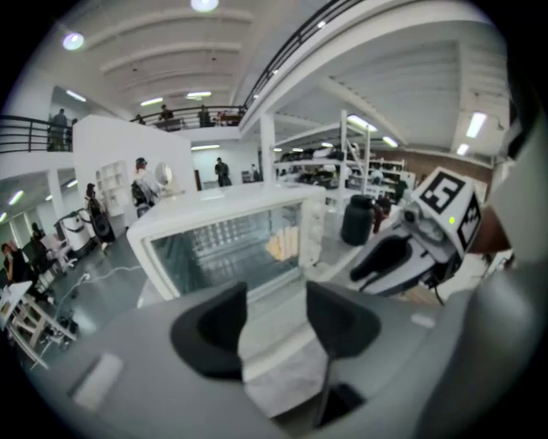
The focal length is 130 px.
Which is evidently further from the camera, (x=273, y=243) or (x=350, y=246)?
(x=350, y=246)

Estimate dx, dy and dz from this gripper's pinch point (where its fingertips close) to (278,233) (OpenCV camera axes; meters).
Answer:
(0.001, -0.020, 0.204)

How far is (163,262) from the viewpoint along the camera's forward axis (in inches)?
6.98

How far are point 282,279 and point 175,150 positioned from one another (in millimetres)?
3915

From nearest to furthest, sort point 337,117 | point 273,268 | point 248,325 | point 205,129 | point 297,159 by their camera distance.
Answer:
1. point 248,325
2. point 273,268
3. point 297,159
4. point 337,117
5. point 205,129

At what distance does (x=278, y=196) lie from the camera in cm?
24.8

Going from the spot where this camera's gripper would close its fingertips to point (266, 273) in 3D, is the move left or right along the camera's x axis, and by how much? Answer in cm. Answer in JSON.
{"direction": "left", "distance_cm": 3.4}

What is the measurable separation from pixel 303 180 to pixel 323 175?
46.1cm

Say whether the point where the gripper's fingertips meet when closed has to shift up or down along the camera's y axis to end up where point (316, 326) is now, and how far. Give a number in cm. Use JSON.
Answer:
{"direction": "down", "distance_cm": 2.2}

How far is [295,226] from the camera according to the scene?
336 mm

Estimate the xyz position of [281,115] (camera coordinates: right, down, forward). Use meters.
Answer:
(0.173, -2.864, 2.940)

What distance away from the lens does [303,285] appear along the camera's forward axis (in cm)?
34.9

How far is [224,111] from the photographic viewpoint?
149.72 inches

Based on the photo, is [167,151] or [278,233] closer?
[278,233]

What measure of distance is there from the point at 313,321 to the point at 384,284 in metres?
0.106

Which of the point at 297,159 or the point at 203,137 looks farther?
the point at 203,137

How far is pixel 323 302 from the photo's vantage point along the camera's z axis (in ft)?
0.226

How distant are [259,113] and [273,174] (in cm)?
157.7

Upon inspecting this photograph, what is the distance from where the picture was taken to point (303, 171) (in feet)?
7.774

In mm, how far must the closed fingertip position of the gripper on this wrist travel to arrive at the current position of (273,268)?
312

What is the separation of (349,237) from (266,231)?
0.362 meters

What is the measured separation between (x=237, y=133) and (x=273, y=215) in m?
5.208

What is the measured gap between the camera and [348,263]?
1.380 feet

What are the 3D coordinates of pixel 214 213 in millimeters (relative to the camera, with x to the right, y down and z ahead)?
(-94, -10, 189)

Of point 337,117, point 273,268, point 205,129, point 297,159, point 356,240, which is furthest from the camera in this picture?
point 205,129

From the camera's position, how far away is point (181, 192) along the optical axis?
2.931 m

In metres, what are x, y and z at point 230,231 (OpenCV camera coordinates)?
(-0.167, 0.041, 0.471)
